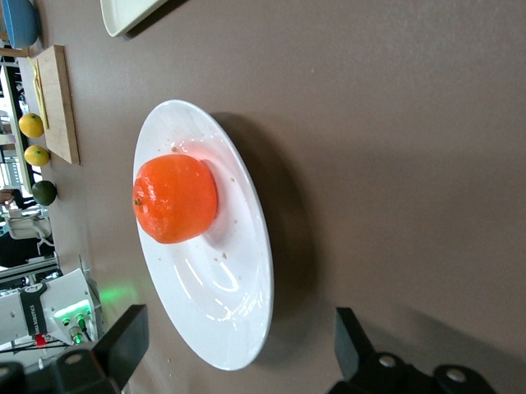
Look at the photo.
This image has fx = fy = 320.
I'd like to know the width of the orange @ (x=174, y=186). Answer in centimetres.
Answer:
6.8 cm
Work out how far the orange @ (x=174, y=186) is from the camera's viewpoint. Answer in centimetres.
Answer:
24.6 cm
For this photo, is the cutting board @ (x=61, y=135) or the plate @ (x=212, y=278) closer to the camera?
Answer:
the plate
